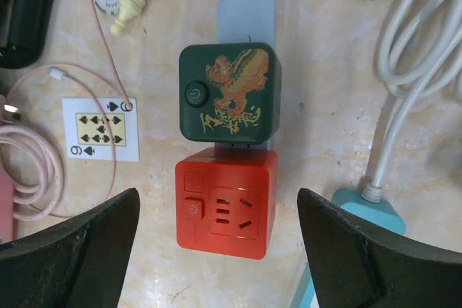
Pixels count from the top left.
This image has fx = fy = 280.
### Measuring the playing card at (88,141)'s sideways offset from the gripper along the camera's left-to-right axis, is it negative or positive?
Negative

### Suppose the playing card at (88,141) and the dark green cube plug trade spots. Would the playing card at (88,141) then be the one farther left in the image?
No

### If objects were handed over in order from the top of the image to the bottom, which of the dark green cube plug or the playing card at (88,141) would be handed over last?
The playing card

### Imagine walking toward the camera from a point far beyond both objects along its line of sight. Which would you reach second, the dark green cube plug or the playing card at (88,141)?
The dark green cube plug

